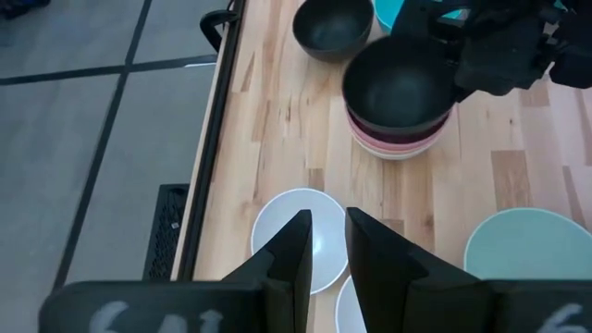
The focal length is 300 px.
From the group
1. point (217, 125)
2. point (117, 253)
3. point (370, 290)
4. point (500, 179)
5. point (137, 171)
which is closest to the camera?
point (370, 290)

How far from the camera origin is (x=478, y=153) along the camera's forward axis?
1.549 feet

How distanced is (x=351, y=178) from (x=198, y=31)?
1.939 metres

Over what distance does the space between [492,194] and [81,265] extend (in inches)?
78.17

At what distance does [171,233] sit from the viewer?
2.885ft

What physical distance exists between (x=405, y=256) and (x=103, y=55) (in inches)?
109.11

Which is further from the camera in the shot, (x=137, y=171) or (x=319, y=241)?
(x=137, y=171)

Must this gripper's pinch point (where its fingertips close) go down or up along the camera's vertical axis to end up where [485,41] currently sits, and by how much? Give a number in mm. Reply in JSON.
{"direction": "up", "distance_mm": 126}

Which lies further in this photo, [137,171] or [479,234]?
[137,171]

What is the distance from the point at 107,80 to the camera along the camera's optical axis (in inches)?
83.47

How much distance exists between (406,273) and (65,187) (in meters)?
2.362

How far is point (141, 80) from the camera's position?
2016mm

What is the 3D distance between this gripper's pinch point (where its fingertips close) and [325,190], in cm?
41.3

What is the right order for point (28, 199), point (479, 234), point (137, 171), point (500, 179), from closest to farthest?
1. point (479, 234)
2. point (500, 179)
3. point (137, 171)
4. point (28, 199)

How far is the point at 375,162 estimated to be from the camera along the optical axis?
0.513 m

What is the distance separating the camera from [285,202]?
1.530 feet

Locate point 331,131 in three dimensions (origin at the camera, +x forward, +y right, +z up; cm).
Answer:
(55.4, 6.0, 7.0)

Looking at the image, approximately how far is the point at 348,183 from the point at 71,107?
7.868 ft

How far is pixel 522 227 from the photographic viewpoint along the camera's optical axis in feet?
1.228

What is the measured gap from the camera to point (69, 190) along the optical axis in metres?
1.861

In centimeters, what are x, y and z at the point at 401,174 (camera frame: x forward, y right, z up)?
(49.4, 17.0, -0.8)

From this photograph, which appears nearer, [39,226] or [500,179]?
[500,179]

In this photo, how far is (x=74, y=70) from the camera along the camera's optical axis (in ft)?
7.423

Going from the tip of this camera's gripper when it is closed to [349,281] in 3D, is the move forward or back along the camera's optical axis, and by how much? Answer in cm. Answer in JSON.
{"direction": "forward", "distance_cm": 28.9}

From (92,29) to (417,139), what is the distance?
290.9 centimetres

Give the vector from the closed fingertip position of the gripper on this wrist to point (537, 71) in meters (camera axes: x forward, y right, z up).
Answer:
(0.123, 0.178, 0.096)

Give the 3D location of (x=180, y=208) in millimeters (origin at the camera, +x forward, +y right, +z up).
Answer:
(899, -355, -117)
